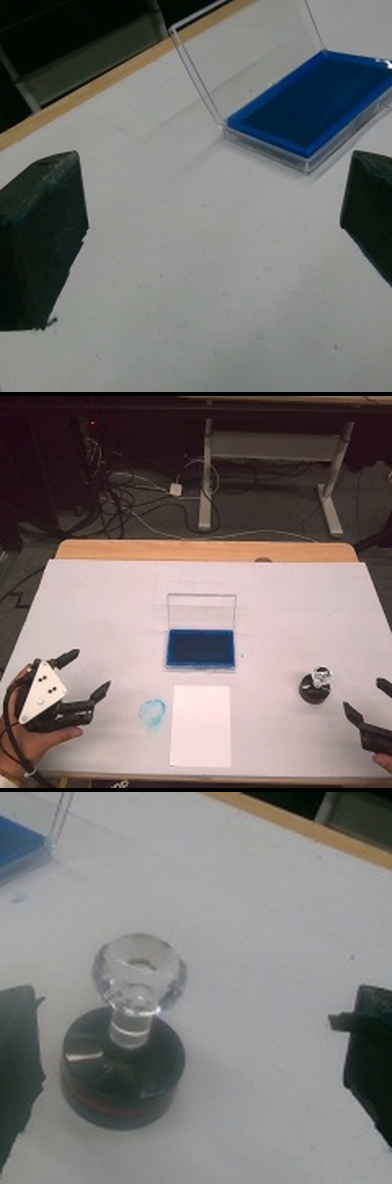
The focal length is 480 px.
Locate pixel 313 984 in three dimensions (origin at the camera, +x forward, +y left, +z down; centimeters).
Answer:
(30.8, -7.3, -0.2)

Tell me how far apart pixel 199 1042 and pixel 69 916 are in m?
0.121

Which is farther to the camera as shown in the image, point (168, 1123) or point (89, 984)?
point (89, 984)

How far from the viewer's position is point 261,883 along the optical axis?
1.270 feet

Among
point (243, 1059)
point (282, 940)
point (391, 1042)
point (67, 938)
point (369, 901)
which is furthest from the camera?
point (369, 901)

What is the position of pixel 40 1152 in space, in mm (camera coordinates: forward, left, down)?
(184, 62, 65)

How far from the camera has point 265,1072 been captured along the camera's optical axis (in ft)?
0.801

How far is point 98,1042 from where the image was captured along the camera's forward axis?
0.197m

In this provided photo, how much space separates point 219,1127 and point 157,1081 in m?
0.040

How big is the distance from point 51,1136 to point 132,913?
168 millimetres

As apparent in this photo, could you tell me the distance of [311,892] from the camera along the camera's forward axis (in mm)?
396

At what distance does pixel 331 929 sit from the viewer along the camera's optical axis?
1.181 ft

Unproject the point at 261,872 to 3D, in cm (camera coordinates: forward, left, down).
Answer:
(40.2, -5.2, -9.4)

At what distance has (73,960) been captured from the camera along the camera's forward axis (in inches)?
10.65

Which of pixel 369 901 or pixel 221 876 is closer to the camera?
pixel 221 876

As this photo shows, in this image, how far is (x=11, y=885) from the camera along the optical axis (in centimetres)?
31.0

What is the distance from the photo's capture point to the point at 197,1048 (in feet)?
0.801

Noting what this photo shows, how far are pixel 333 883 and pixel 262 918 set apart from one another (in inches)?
3.96

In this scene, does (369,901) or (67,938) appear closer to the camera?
(67,938)

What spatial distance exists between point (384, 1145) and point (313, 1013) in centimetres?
8.4

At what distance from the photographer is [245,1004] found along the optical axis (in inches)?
10.96

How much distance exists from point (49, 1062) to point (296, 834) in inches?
13.92

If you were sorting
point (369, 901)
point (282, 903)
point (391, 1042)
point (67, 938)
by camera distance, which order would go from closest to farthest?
point (391, 1042)
point (67, 938)
point (282, 903)
point (369, 901)
